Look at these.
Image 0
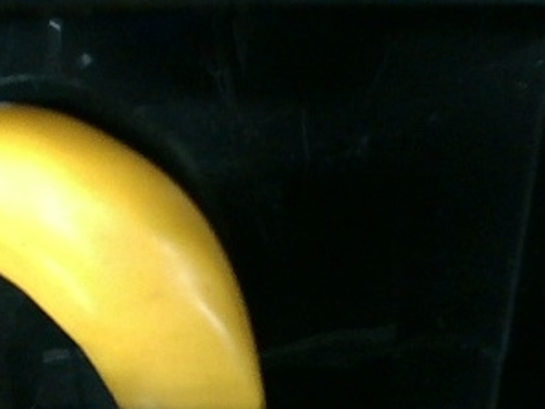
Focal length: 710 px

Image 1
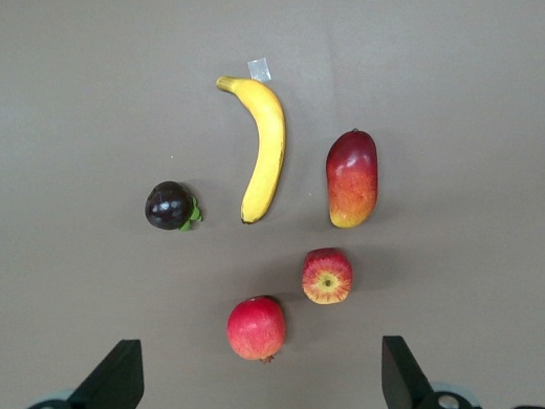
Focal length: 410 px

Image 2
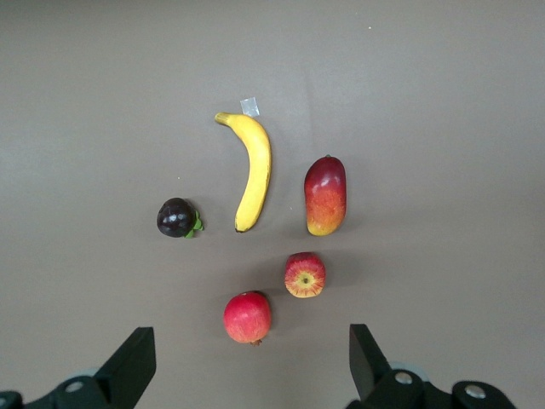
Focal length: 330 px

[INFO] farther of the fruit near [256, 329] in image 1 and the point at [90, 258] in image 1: point at [90, 258] in image 1
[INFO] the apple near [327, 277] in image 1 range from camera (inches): 19.6
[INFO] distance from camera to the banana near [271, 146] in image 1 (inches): 19.6
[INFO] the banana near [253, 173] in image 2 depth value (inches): 19.8
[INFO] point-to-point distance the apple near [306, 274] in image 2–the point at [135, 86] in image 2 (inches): 15.8
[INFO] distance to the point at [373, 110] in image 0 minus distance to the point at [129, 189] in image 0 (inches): 1.3
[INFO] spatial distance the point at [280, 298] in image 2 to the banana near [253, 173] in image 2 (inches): 8.8
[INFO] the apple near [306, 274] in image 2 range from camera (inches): 19.5
